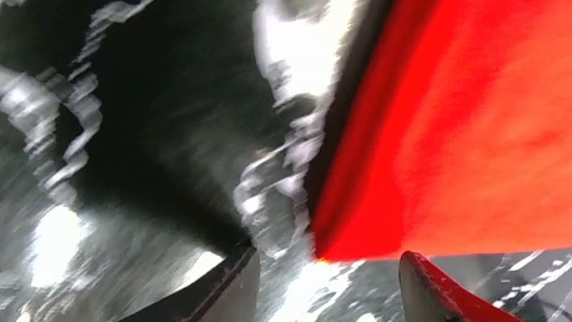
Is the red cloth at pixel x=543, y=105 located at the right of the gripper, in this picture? Yes
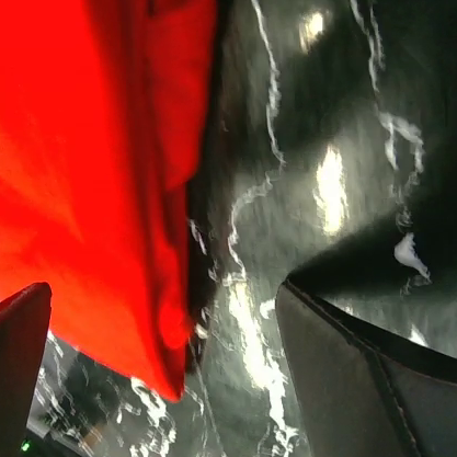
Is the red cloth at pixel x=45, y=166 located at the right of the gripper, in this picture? No
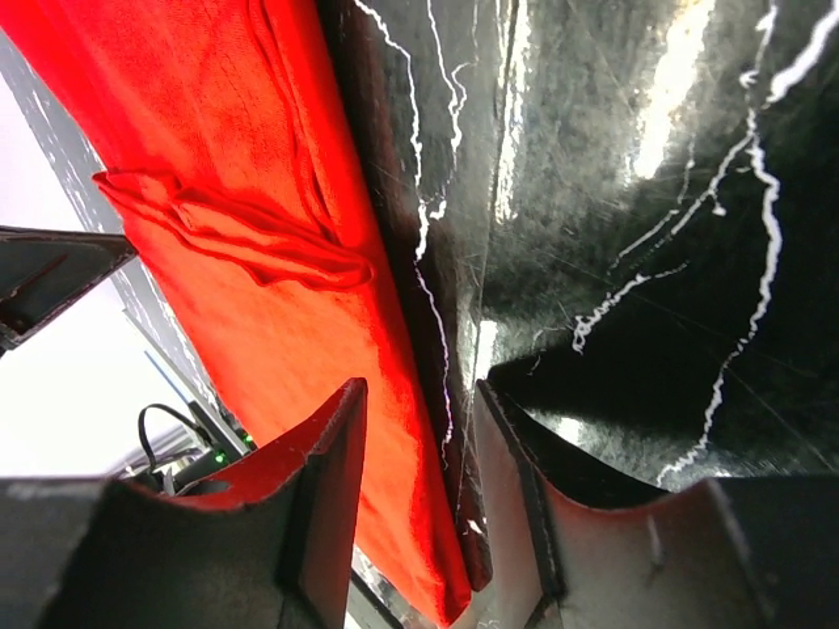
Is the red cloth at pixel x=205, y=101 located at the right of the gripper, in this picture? No
